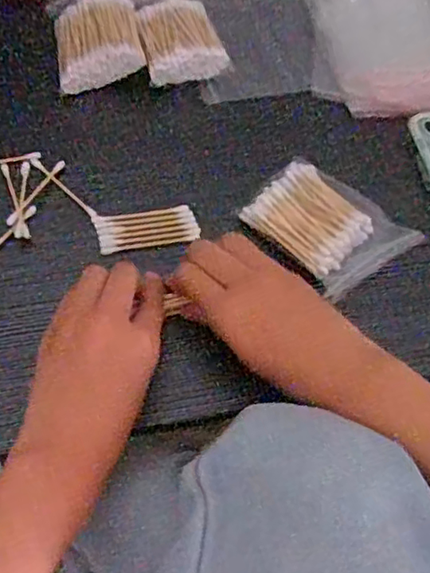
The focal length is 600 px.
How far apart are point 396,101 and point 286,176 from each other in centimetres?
13.1

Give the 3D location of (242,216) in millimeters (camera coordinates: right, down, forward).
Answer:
(19, -48, 431)

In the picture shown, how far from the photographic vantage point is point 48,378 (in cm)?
31.6

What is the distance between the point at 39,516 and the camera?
285mm

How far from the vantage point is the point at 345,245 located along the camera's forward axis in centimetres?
42.0

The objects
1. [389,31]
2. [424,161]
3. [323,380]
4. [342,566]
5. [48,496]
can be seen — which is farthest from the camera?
[389,31]

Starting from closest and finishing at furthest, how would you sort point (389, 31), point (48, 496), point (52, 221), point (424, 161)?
point (48, 496)
point (52, 221)
point (424, 161)
point (389, 31)

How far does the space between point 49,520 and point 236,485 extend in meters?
0.094

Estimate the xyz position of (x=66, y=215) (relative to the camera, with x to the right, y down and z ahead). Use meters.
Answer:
(-0.104, -0.049, 0.423)

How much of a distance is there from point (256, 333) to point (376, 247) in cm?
12.7

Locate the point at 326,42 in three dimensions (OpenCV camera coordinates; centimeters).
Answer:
(9.3, -20.3, 53.1)

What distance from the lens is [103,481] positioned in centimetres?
30.9

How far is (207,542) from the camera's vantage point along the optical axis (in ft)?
0.938

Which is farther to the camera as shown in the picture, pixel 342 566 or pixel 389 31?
pixel 389 31

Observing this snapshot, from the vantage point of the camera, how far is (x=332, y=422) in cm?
30.6

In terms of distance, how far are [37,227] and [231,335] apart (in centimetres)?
16.1

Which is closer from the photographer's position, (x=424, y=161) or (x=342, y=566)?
(x=342, y=566)

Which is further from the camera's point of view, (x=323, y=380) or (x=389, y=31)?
(x=389, y=31)

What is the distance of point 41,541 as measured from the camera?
28.0 cm

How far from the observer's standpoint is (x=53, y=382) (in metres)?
0.315

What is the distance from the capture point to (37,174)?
438 mm

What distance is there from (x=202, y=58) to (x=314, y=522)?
1.191ft

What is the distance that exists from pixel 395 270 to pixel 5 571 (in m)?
0.304
